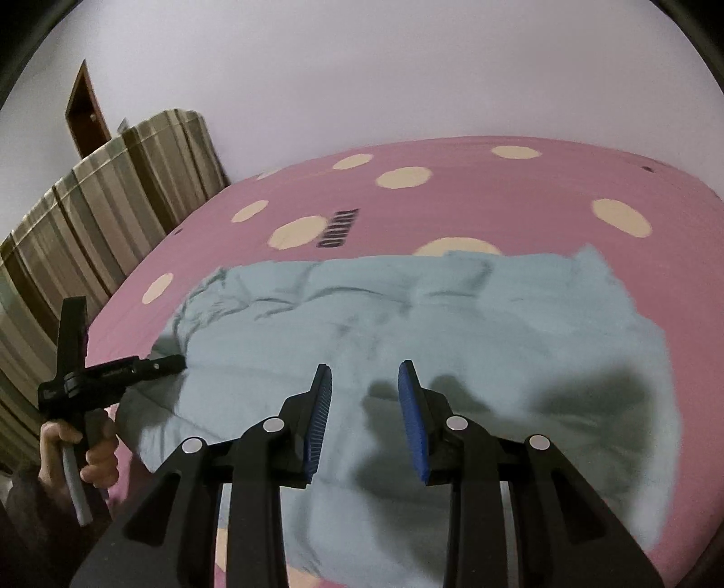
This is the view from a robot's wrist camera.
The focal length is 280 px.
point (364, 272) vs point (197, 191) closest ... point (364, 272)
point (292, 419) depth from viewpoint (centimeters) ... 8
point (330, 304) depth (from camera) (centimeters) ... 23
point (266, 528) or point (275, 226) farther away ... point (275, 226)
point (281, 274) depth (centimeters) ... 27
